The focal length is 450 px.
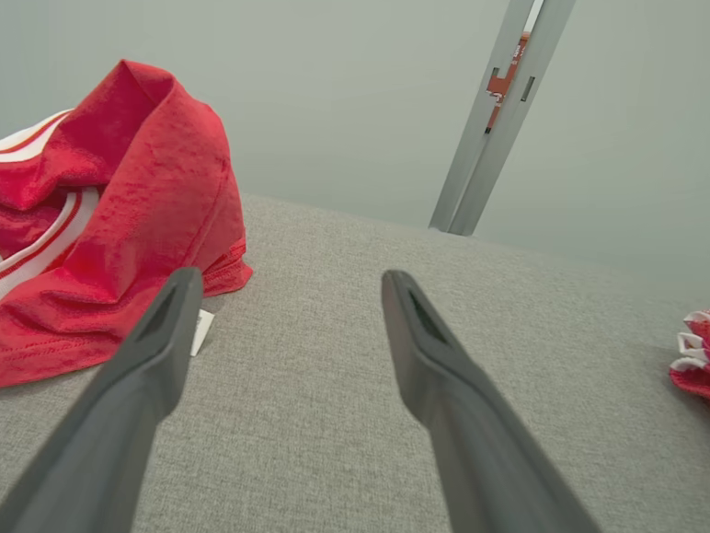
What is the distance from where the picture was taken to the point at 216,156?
0.225 m

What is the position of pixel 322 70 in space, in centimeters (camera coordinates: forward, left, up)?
(66.0, 4.8, 29.0)

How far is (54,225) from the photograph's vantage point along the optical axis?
22.0 cm

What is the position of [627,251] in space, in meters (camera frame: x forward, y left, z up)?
(0.833, -0.452, 0.025)

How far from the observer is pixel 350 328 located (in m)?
0.296

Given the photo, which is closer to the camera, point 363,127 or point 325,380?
point 325,380

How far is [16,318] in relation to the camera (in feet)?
0.633

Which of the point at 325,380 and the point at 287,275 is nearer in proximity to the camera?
the point at 325,380

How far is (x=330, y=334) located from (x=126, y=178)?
0.500 ft

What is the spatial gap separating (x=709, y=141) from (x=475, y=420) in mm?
857

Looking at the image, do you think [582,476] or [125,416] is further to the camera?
[582,476]

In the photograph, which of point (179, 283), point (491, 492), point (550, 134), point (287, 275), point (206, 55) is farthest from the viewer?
point (550, 134)

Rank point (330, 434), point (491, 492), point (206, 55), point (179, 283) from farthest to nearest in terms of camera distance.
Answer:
point (206, 55) → point (330, 434) → point (179, 283) → point (491, 492)

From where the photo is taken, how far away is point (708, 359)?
0.311 m

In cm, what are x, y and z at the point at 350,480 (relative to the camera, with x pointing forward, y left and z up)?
(21.0, 0.2, -9.9)

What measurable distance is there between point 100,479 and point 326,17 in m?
0.681

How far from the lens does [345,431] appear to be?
0.230m

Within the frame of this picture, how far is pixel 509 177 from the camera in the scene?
0.759 m

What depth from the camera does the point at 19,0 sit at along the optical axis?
0.581 meters

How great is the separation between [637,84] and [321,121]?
44.7 centimetres

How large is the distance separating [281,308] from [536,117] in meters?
0.577

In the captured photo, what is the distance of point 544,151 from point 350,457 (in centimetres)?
65.1

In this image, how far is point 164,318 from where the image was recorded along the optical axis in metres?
0.084
